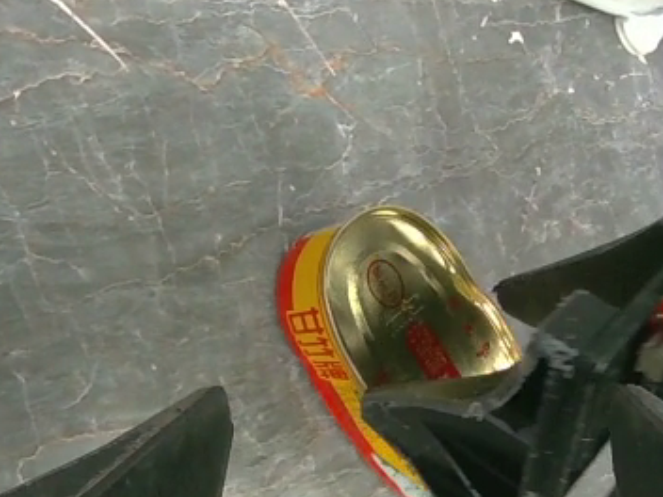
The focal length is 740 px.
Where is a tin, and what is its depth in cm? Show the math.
Position in the image: (385, 305)
Edge pixels: (325, 401), (481, 290)
Apparent size = √((481 - 325)² + (401 - 290)²) = 191 px
Physical size ≈ 7.7 cm
Distance = focal length × physical size / apparent size = 740 × 7.7 / 191 = 29.8 cm
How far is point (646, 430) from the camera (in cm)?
12.2
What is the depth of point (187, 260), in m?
0.27
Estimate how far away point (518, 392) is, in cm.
17.3
